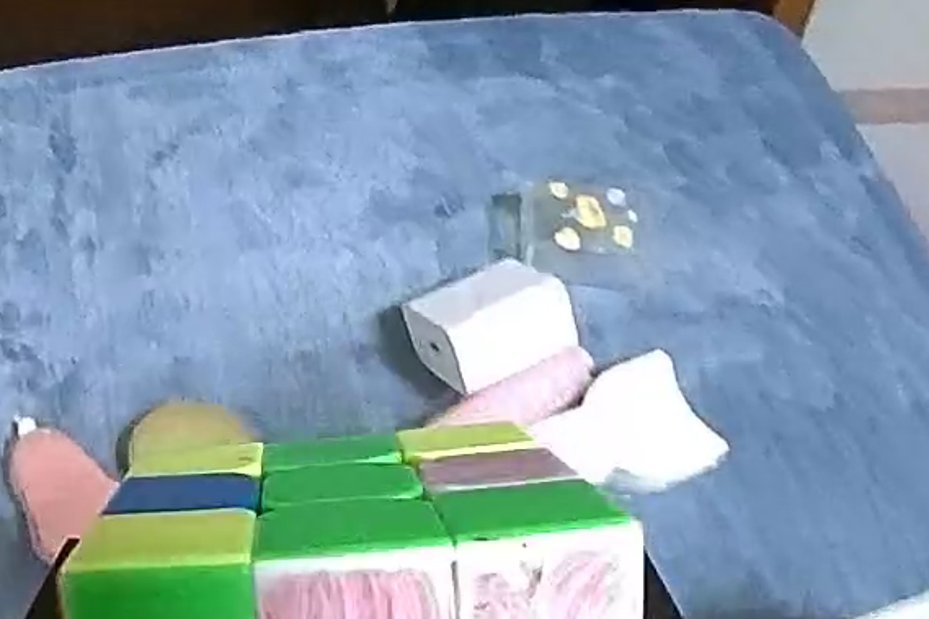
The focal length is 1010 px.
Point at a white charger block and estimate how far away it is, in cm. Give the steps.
Position in the image: (492, 324)
Edge pixels: (470, 275), (515, 373)
Size in the image = √((515 - 470)² + (373 - 275)²) = 108 px
Actual size ≈ 4.5 cm
Depth = focal length × actual size / size in the image = 1010 × 4.5 / 108 = 42.1 cm
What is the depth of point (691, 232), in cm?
46.8
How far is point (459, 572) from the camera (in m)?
0.092
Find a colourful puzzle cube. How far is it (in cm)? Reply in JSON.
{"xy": [346, 582], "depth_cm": 9.2}
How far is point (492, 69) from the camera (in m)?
0.535
